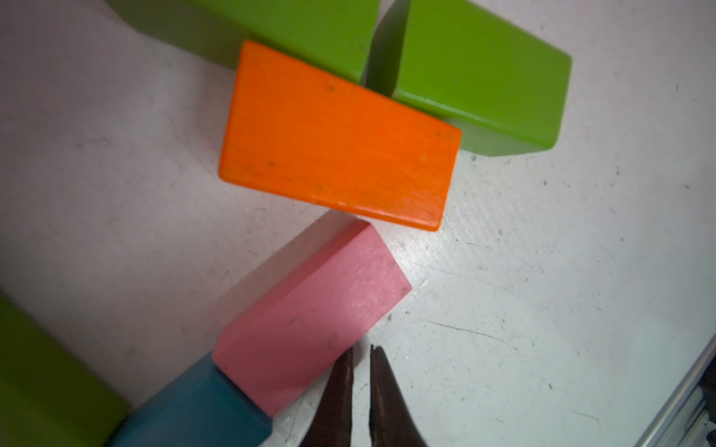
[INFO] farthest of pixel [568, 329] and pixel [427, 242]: pixel [568, 329]
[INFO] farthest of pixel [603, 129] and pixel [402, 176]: pixel [603, 129]
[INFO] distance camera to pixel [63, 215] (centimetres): 7
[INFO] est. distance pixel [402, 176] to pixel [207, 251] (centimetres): 7
